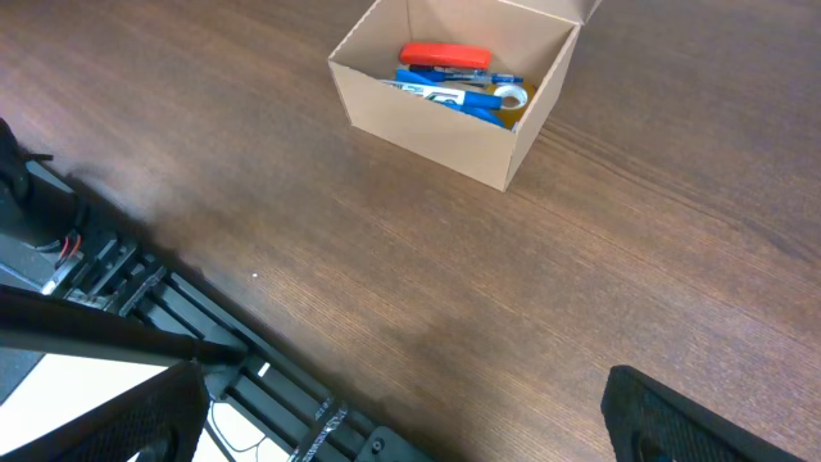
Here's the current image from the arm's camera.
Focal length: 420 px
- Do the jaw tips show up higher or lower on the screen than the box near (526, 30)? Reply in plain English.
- The jaw tips are lower in the picture.
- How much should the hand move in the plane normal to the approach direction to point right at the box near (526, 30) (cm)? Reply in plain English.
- Needs 11.4 centimeters to the right and 8.0 centimeters up to point at the box near (526, 30).
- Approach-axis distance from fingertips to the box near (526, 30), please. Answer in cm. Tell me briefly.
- Close to 37.8 centimeters.
